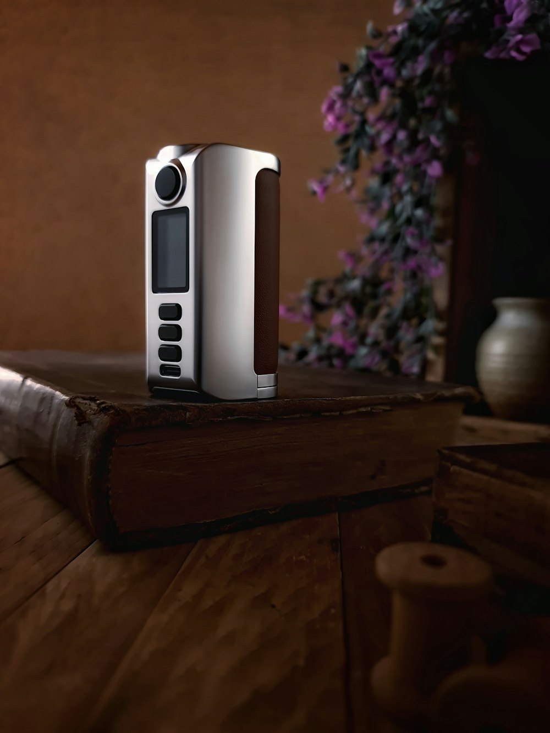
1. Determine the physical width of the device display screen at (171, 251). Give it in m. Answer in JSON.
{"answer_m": 0.013}
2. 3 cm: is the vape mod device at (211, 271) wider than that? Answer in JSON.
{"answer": true}
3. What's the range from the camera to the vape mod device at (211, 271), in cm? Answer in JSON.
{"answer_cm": 29.3}
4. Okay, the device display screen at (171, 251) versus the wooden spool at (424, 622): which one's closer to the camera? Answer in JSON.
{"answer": "wooden spool"}
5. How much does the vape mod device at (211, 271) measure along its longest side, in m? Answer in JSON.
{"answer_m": 0.089}
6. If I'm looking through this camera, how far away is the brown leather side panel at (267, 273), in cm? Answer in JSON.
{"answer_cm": 31.0}
